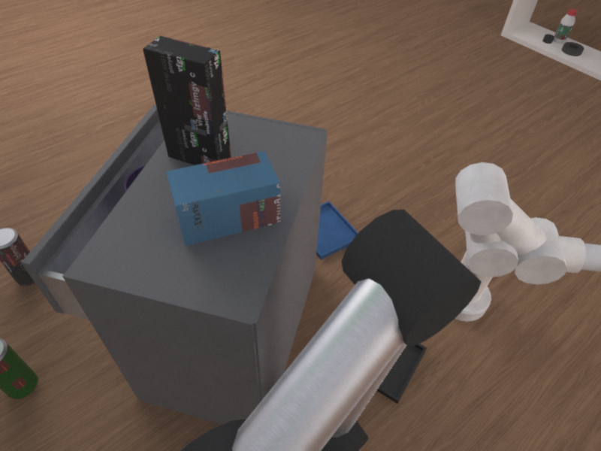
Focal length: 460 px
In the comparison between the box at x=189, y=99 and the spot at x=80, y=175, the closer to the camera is the box at x=189, y=99.
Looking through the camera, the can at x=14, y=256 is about 902mm away.
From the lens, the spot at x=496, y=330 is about 938mm away.
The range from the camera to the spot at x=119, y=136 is 1314mm.
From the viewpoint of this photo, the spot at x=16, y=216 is 1101mm away.
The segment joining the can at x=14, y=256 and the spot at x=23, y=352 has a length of 186mm.
